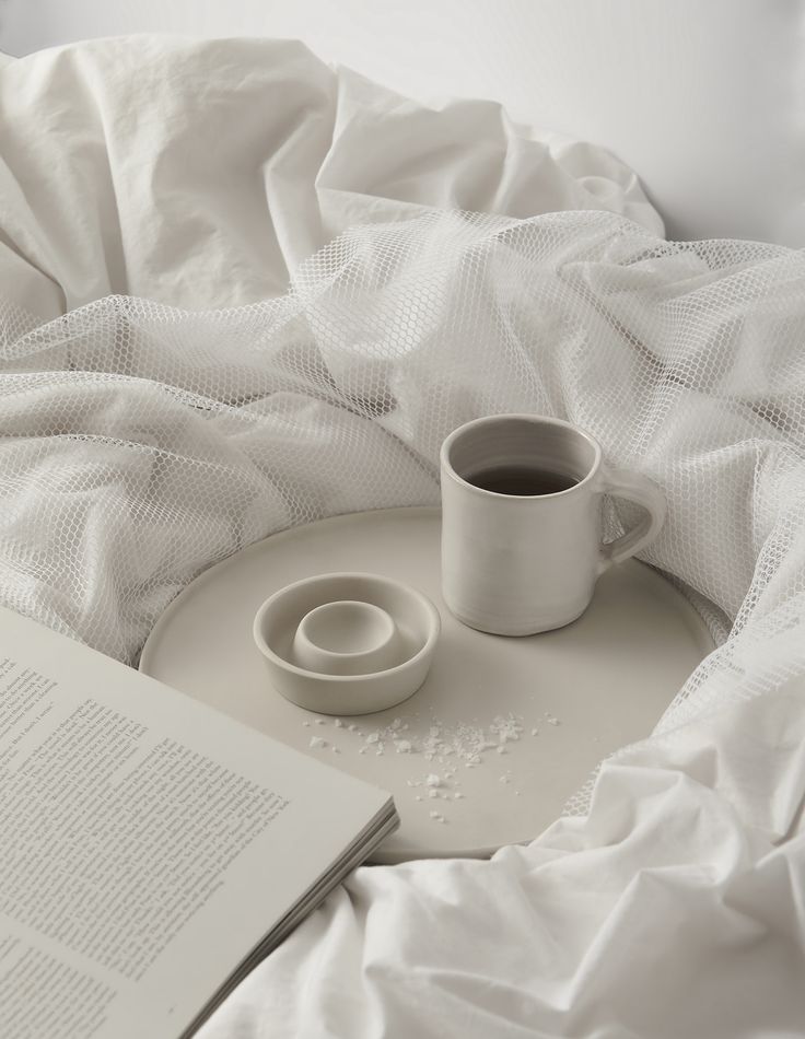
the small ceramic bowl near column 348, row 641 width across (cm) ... 9.5
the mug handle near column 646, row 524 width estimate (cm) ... 3.5
